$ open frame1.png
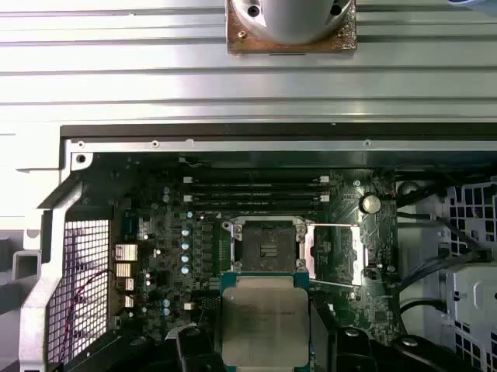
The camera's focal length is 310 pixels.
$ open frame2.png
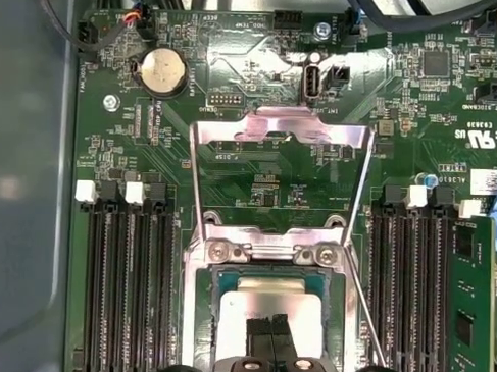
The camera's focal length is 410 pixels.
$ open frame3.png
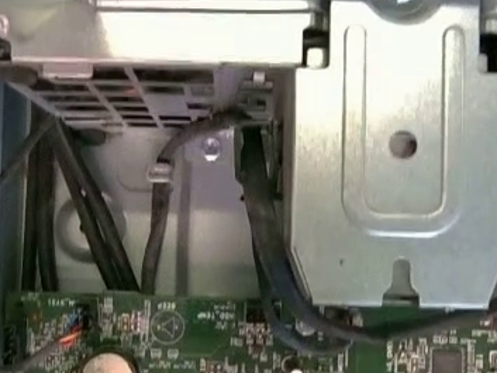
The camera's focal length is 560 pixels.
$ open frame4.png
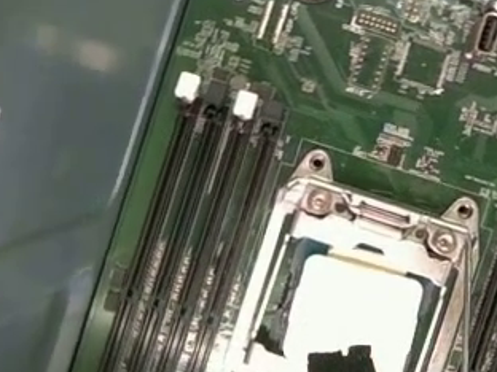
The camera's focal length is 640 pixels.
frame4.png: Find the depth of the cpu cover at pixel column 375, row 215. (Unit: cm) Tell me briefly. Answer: 22.1 cm.
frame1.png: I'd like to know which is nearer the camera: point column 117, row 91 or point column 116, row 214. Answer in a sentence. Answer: That's point column 116, row 214.
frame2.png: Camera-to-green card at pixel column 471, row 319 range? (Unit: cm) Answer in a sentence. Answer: The camera is 15.8 cm from the green card at pixel column 471, row 319.
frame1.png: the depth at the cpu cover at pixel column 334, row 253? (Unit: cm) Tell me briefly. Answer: Roughly 34.0 cm.
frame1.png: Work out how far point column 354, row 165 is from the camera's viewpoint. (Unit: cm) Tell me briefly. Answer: Approximately 33.1 cm.
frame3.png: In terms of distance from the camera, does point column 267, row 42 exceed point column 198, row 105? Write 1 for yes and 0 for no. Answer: 0
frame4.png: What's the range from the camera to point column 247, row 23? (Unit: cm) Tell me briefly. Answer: Estimated at 22.7 cm.
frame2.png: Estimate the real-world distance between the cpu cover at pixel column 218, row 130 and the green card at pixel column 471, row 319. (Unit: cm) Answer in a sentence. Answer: It's about 12.1 cm.
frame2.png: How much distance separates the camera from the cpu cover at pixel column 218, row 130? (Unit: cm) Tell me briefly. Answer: Approximately 13.8 cm.
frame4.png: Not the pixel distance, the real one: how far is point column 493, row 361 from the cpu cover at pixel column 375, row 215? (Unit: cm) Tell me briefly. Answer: Approximately 6.7 cm.
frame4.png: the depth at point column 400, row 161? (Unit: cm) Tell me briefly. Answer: Approximately 22.4 cm.
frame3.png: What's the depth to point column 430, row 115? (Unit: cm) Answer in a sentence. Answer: The depth is 12.7 cm.
